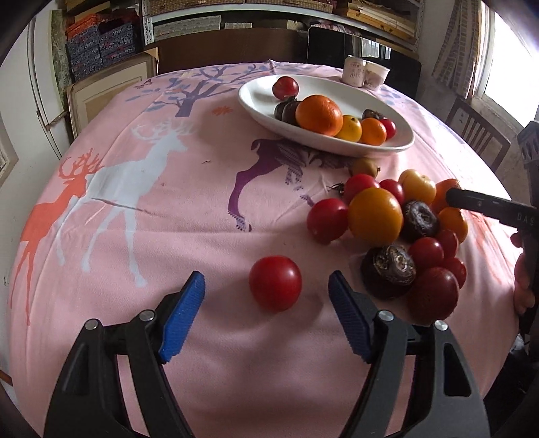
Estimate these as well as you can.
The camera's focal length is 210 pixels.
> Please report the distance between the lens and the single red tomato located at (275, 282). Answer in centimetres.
Roughly 10.1 cm.
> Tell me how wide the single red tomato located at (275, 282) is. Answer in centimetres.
Around 2.8 cm across.
